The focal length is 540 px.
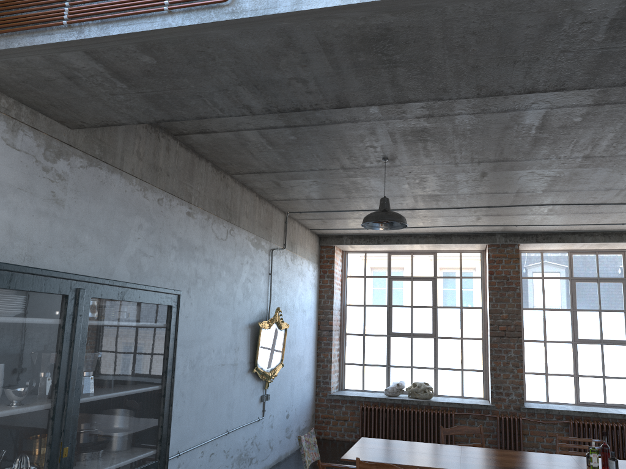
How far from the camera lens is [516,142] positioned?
5.31m

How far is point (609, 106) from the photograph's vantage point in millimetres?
4416

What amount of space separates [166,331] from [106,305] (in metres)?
0.78

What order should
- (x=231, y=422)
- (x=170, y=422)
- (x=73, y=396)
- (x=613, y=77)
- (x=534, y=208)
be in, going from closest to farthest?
(x=613, y=77) < (x=73, y=396) < (x=170, y=422) < (x=231, y=422) < (x=534, y=208)

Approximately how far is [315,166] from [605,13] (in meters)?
4.13

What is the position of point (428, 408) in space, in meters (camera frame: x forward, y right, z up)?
(9.85, 2.09, -3.17)

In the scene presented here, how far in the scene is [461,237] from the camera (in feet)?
33.3

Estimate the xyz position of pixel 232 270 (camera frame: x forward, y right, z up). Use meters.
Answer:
(6.78, -1.01, -0.46)

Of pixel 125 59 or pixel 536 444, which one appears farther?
pixel 536 444

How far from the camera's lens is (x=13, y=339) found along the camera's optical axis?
109 inches

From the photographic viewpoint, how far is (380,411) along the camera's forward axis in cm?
985

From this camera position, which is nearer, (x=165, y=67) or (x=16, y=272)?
(x=16, y=272)

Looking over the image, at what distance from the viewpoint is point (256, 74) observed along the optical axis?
304 centimetres

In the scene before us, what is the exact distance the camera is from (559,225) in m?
9.06

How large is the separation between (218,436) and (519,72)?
5.15 metres

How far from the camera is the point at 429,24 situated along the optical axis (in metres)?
2.49

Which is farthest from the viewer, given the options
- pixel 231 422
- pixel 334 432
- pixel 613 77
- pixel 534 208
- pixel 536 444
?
pixel 334 432

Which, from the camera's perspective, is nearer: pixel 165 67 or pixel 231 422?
pixel 165 67

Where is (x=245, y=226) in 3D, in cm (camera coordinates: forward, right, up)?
(720, -90, 11)

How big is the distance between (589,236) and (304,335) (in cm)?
533

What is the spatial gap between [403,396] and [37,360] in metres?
8.42

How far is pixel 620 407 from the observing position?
382 inches

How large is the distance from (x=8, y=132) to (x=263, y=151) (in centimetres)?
276
